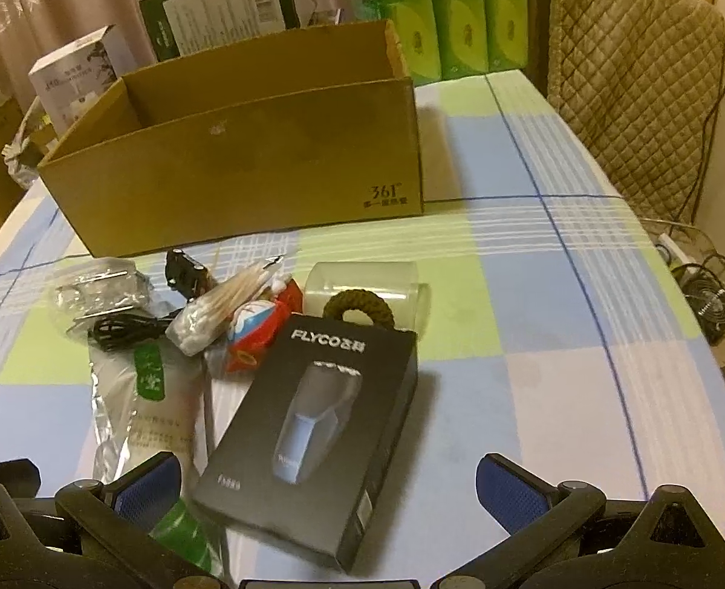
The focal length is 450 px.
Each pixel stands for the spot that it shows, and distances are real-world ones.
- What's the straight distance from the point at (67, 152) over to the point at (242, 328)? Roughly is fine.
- 0.29 m.
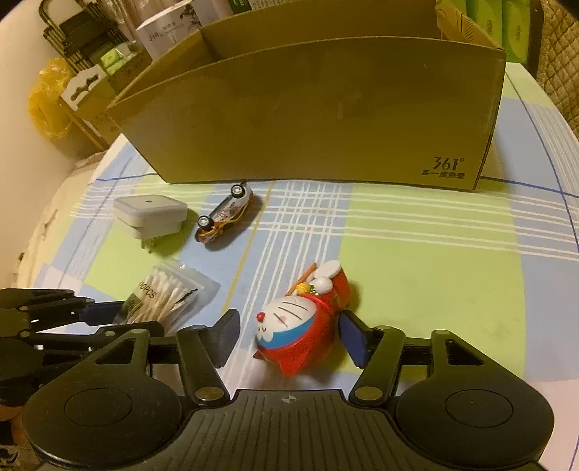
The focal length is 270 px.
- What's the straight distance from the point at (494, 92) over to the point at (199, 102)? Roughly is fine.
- 0.21 m.
